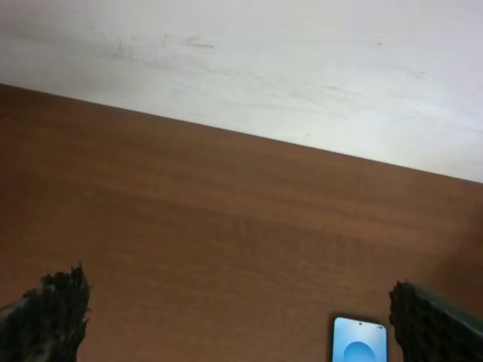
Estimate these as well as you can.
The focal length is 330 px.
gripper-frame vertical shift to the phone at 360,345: Down 31.7 centimetres.
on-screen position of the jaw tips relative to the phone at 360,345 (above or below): Above.
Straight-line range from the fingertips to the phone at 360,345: 41.7 centimetres.
